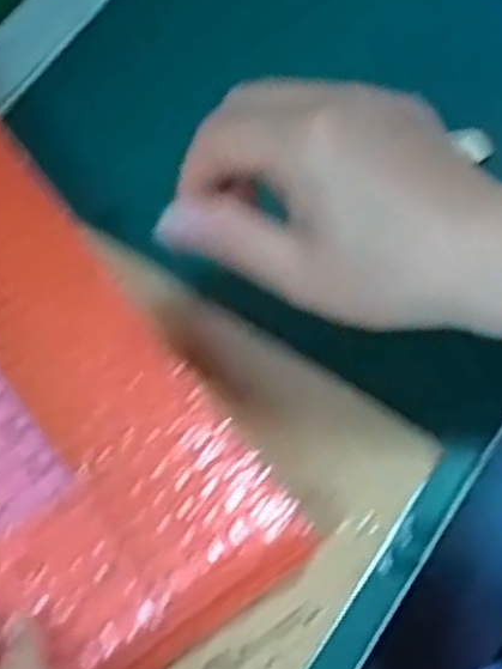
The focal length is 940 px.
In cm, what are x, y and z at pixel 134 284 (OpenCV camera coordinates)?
(-5.1, -2.2, 42.9)

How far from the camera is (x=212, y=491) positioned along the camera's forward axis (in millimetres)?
367

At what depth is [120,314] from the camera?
411 millimetres

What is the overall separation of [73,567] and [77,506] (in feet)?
0.079

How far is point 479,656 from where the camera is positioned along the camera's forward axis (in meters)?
0.599

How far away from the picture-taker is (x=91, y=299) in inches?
16.38

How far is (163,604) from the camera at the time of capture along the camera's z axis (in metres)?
0.352

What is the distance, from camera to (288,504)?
1.199 feet

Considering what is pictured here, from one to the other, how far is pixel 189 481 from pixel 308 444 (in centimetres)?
6.0

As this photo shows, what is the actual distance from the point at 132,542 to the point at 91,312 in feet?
0.340

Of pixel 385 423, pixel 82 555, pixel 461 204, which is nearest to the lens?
pixel 461 204

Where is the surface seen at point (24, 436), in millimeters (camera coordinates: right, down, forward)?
(-90, 41, 389)

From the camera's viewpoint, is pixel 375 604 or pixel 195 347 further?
pixel 195 347

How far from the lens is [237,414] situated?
1.326 ft

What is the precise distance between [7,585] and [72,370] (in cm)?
9.0

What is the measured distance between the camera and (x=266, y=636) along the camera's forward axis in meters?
0.374

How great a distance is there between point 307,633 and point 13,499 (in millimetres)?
127

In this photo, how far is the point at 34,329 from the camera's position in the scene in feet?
1.353

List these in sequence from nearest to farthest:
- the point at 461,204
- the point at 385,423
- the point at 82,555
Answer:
1. the point at 461,204
2. the point at 82,555
3. the point at 385,423

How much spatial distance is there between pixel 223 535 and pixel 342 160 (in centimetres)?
14.8

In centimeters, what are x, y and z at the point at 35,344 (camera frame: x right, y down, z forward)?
(-9.0, 0.4, 40.9)

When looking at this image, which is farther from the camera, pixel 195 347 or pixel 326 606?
pixel 195 347
